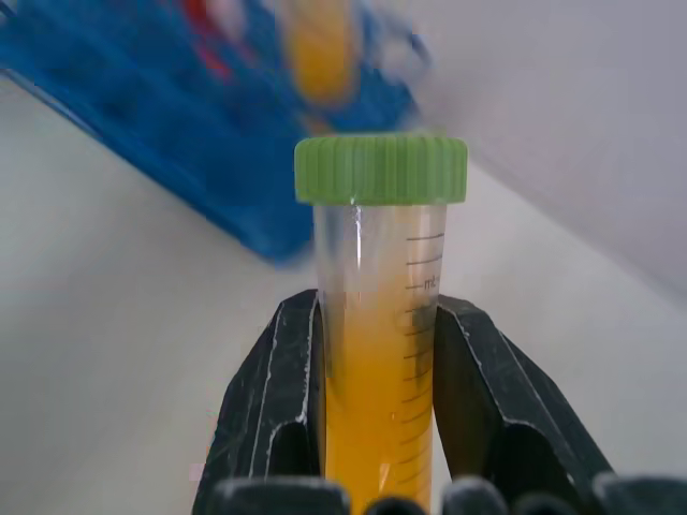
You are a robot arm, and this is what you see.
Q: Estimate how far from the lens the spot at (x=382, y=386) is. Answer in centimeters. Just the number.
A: 8.2
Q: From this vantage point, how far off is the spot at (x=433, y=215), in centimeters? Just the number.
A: 7.8
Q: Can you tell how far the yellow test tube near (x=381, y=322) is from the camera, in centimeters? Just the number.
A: 7.9
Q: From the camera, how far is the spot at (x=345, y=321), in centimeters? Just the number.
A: 8.1
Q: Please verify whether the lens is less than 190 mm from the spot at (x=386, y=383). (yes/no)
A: yes
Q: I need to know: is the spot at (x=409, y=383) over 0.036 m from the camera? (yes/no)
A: yes
